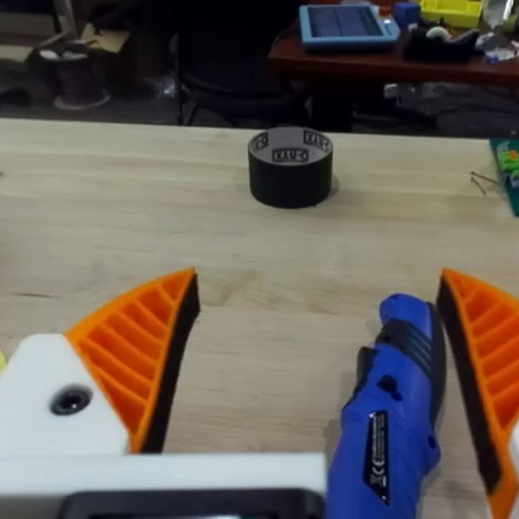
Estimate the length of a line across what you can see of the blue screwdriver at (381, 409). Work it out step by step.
Physical size ≈ 5.2 cm
Edge pixels: (346, 402), (436, 420)
Apparent size = sqrt((436 - 346)^2 + (420 - 402)^2) = 92 px
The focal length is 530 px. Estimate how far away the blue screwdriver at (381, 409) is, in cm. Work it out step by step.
Distance = focal length * physical size / apparent size = 530 * 5.2 / 92 = 30.0 cm
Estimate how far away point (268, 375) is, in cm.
35.7
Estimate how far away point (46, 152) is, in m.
0.598
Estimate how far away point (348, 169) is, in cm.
58.2
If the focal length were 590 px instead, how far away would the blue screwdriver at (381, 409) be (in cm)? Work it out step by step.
Distance = focal length * physical size / apparent size = 590 * 5.2 / 92 = 33.3 cm
